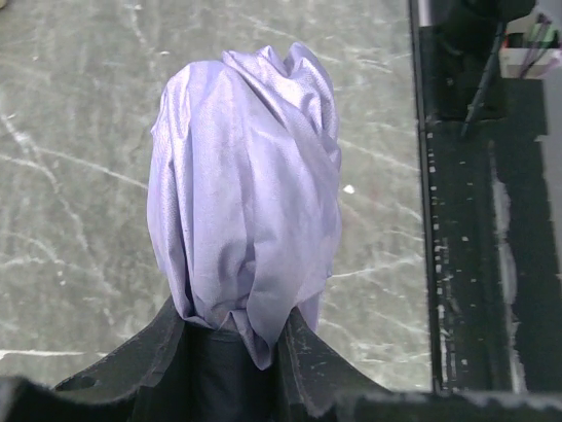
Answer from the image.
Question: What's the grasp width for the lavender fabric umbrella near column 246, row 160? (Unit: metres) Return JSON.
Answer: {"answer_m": 0.049}

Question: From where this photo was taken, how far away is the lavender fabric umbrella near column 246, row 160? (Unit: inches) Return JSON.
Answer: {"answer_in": 4.0}

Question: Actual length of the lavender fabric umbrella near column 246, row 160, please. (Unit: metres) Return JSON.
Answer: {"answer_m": 0.074}

